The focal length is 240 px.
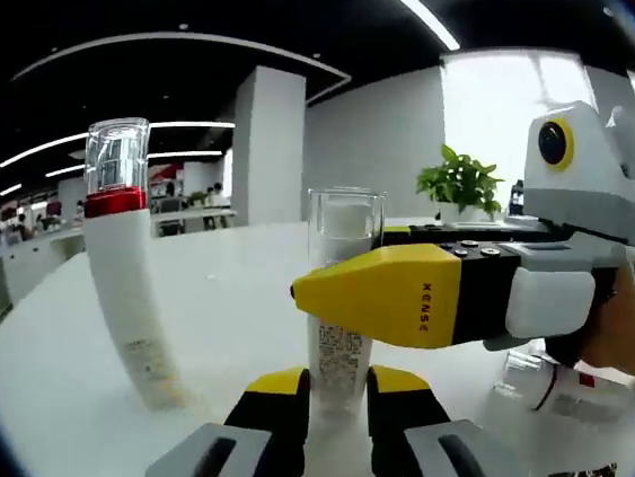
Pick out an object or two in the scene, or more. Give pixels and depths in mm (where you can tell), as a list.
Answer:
- red-collared bottle (126, 279): 88 mm
- white table (61, 358)
- toppled bottle (552, 386)
- clear-capped bottle (341, 361)

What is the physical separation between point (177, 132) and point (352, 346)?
5595 mm

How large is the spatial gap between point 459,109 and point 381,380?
2664 millimetres

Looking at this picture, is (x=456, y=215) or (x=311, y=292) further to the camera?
(x=456, y=215)

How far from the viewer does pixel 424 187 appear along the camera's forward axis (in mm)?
930

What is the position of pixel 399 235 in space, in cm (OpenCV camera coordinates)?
(3.8, -0.2, 10.6)

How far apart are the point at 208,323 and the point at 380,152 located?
290.2 centimetres

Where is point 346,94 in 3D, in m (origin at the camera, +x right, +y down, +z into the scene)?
(0.397, -2.155, 3.074)

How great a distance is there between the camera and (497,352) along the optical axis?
0.146 metres

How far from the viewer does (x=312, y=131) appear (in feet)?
12.304

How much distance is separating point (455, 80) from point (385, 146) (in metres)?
1.203

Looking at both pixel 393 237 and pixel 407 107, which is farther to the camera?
pixel 407 107

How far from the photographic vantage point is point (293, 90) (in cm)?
262.7

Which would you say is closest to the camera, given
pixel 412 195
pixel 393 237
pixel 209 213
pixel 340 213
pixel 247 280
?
pixel 340 213

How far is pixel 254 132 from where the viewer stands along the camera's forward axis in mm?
2466

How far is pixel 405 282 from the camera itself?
0.059 meters

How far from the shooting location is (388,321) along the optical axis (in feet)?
0.204

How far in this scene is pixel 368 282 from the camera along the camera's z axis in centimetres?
6.2
